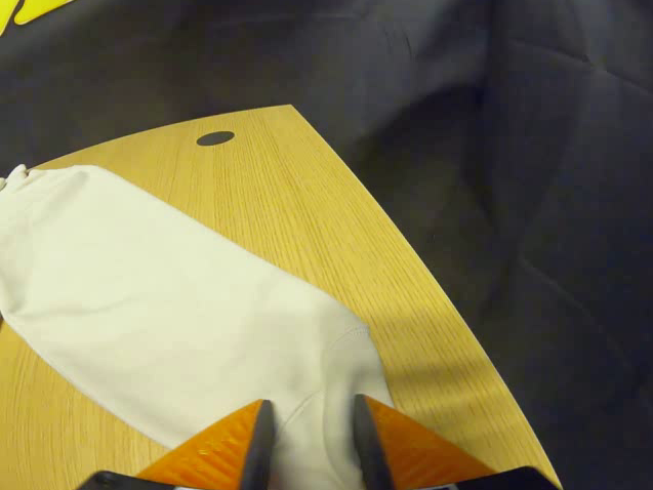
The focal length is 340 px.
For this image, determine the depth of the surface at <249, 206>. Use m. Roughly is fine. It's roughly 0.27 m from the lens.
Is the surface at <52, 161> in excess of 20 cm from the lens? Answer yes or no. yes
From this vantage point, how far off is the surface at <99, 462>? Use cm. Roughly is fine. About 10 cm from the camera.
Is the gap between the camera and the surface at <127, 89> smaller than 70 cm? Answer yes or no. yes
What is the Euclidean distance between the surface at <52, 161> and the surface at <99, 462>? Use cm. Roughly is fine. My estimate is 63 cm.
